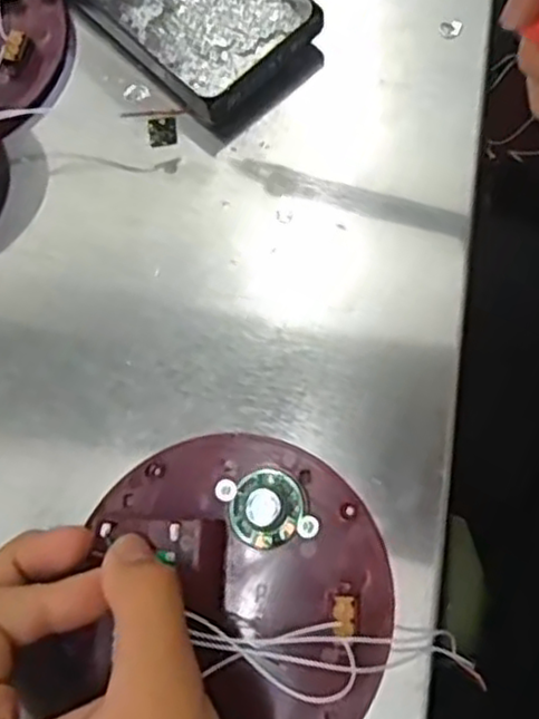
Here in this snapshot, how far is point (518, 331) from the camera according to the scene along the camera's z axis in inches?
22.49

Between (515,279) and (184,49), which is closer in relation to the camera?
(184,49)

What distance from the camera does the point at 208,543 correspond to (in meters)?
0.30

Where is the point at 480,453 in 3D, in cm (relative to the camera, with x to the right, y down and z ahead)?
(15.9, 6.7, 57.0)

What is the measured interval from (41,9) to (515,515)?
0.45 meters

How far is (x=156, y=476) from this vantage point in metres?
0.32

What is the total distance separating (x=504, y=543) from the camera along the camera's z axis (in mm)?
544

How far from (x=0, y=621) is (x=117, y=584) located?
0.04m

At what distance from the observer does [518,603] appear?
1.721ft

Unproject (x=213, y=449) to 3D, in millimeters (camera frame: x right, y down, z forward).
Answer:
(-21, 34, 317)

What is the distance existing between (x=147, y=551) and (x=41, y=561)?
37mm

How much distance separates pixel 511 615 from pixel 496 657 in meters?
0.03

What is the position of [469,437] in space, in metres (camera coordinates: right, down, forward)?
(0.152, 0.056, 0.573)

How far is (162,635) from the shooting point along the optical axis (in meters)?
0.26

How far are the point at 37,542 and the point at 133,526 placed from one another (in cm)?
3.3

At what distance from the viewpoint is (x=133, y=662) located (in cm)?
25.4

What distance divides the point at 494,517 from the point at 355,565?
28.2 cm

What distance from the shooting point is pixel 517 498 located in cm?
55.7

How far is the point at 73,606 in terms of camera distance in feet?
0.89

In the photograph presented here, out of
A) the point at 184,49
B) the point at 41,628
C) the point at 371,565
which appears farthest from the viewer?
the point at 184,49

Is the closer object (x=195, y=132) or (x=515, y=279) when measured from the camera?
(x=195, y=132)

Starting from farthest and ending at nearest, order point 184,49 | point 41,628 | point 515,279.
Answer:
point 515,279 → point 184,49 → point 41,628
